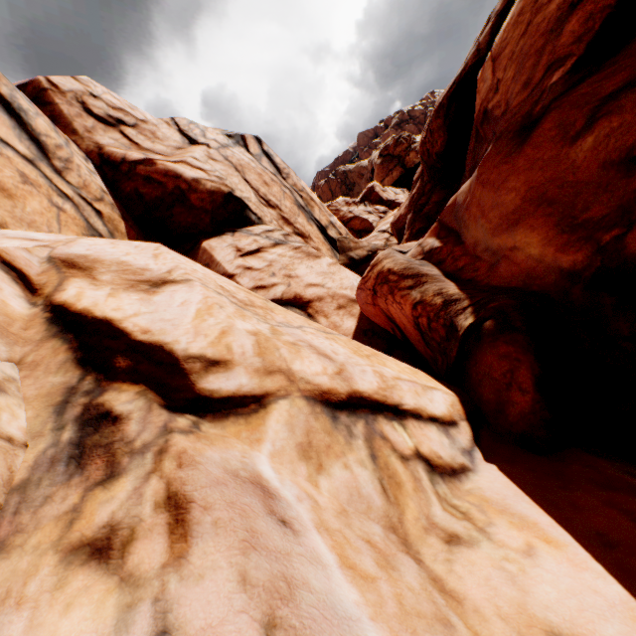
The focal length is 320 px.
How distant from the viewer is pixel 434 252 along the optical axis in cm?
803

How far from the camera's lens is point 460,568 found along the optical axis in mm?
2787

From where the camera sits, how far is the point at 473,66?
10.3m

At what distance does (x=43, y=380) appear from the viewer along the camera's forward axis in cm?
395

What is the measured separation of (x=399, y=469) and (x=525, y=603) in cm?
153

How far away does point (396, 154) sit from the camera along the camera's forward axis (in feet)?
228

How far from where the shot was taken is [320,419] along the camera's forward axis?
4.02 metres

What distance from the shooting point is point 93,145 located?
1323cm

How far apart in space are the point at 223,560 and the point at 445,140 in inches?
568

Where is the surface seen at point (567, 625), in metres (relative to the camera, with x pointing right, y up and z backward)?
(1.76, -2.16, -2.24)

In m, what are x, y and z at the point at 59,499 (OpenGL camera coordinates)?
(-2.23, -1.56, -2.74)

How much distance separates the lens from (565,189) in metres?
4.80

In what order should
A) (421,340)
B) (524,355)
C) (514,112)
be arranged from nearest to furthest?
(524,355), (514,112), (421,340)

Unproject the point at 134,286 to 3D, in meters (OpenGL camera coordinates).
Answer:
(-3.36, 0.57, -5.83)

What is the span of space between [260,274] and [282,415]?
332 inches

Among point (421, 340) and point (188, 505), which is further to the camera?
point (421, 340)

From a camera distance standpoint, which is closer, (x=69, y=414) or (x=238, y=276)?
(x=69, y=414)

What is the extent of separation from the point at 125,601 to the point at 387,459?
2745mm

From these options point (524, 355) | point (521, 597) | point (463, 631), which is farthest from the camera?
point (524, 355)

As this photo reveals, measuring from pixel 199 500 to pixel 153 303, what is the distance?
4.00m

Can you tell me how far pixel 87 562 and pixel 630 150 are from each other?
7.19 metres

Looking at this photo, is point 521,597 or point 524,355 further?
point 524,355

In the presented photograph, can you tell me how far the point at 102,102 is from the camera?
14.5 meters
